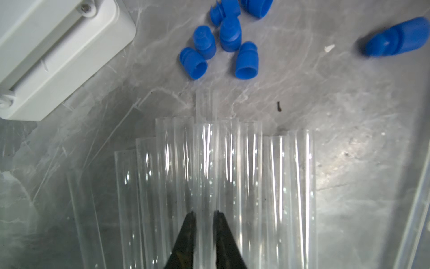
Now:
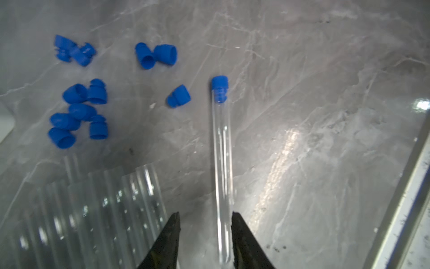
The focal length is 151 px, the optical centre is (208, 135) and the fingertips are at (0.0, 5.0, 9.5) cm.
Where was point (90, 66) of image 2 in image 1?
out of view
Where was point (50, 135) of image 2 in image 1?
[180, 56]
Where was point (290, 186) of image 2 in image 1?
out of view
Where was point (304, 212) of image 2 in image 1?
out of view
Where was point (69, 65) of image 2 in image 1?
out of view
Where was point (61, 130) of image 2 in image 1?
[197, 53]
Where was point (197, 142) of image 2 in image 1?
[392, 119]
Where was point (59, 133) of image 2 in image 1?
[195, 55]
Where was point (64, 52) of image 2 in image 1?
out of view
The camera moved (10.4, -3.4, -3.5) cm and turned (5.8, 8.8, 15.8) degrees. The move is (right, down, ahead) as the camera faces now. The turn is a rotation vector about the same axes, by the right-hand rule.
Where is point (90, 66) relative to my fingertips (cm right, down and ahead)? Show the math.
Match in image 1: out of view, so can't triangulate
Depth by eye: about 15.9 cm
Right of the camera: about -12.5 cm
Down from the camera: about -6.8 cm
Offset = (right, down, depth) - fingertips = (-12.5, -6.8, 15.9) - (0.0, 5.0, 9.5) = (-12.5, -11.8, 6.4) cm
Between the fingers? no
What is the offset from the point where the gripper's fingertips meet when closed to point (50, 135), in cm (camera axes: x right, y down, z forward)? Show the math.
Match in image 1: (180, 56)
Lens distortion: small
Corrected for the turn = (180, 56) rotated by (-5.8, -8.8, -15.8) degrees = (138, 85)
Shift in x = 138 - 50 = 88 px
Pixels from centre = 138 - 208 = -70 px
Depth = (focal length * move right - pixels from centre * move ahead) / shift = (151 * 10.4 - (-70) * (-3.5)) / 88 = (1570.4 - 245) / 88 = 1325.4 / 88 = 15.1 cm
Right of the camera: about -16.0 cm
Down from the camera: about 0.0 cm
Offset = (right, down, depth) - fingertips = (-16.0, 0.0, 15.1) - (0.0, 5.0, 9.5) = (-16.0, -5.0, 5.6) cm
Between the fingers? no
